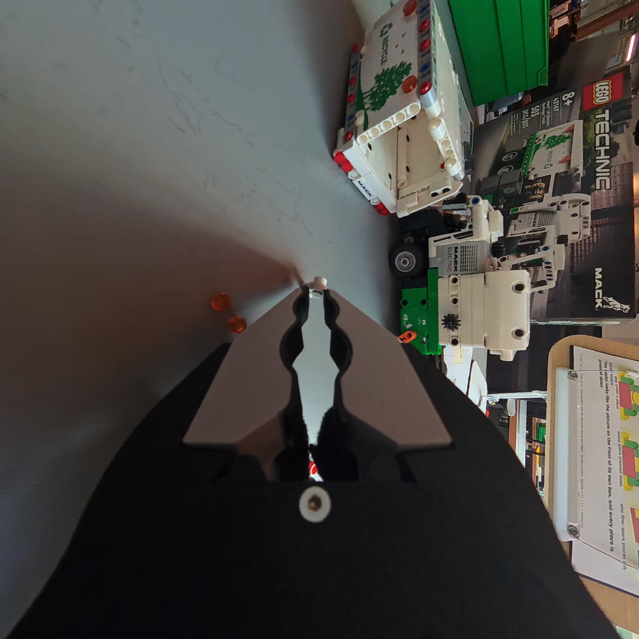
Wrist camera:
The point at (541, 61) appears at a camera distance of 15.8 inches.
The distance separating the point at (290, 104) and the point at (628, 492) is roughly 21.7 inches.
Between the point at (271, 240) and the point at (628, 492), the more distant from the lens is the point at (628, 492).
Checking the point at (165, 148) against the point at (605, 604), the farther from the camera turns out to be the point at (605, 604).
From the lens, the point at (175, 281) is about 4.2 inches away.
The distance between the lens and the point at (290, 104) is 6.0 inches.
